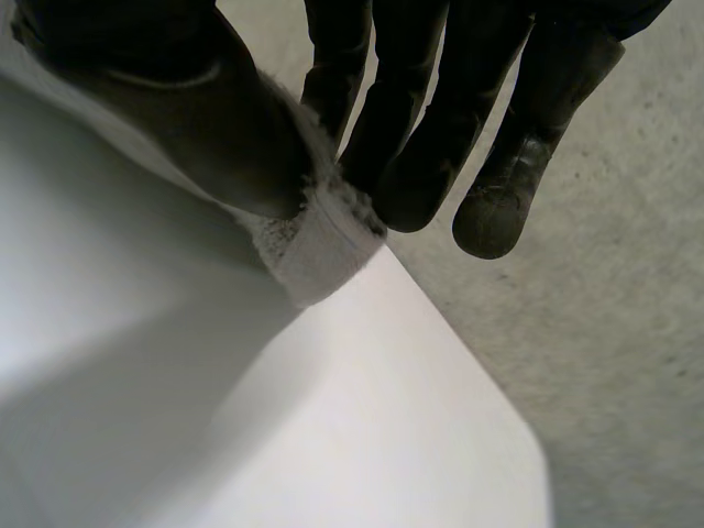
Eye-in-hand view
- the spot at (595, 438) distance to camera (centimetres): 61
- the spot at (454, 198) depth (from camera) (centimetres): 62
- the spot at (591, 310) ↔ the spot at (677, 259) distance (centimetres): 12
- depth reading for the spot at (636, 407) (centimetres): 58
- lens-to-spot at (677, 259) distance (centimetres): 53
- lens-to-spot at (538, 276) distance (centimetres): 60
